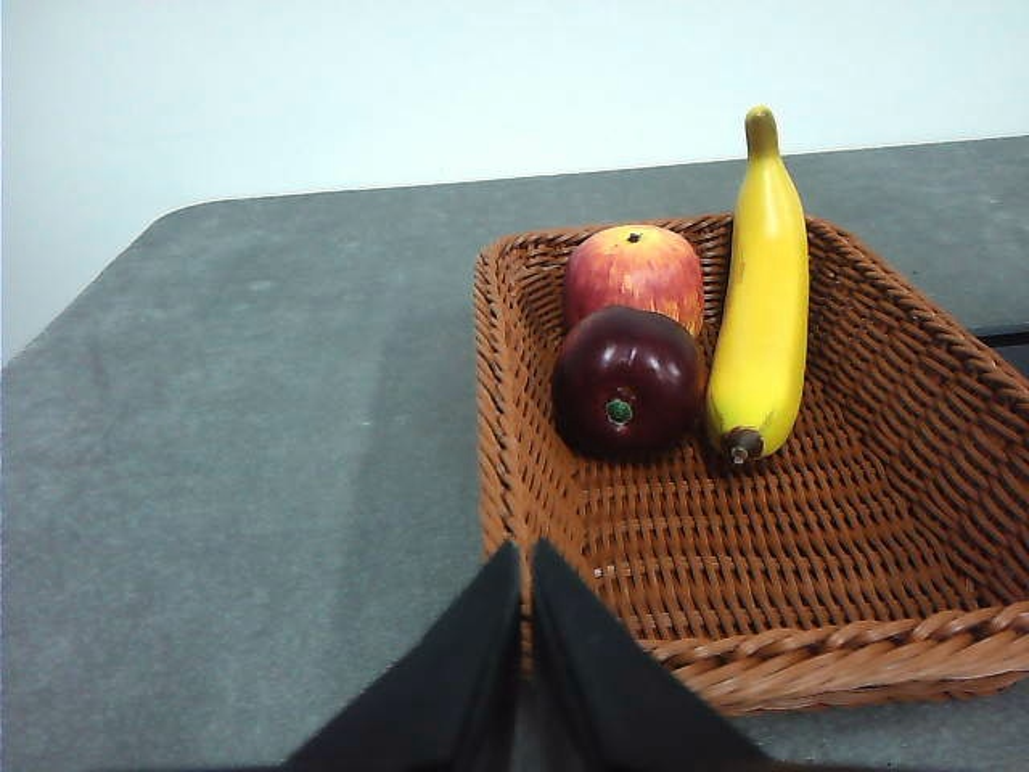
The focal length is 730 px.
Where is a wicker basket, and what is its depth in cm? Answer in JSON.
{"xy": [838, 645], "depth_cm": 18.2}
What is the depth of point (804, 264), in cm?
36.1
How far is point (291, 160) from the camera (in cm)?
67.9
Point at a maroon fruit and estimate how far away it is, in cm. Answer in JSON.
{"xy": [627, 380], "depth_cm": 29.0}
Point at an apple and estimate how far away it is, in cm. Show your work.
Pixel: (634, 272)
Edge pixels: (567, 272), (703, 282)
Span in the image = √((703 − 567)² + (282 − 272)²) = 136 px
True span ≈ 6.4 cm
Distance = focal length × true span ÷ span in the image = 730 × 6.4 ÷ 136 = 34.4 cm
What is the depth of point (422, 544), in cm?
29.2
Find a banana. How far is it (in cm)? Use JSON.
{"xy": [762, 290], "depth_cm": 34.1}
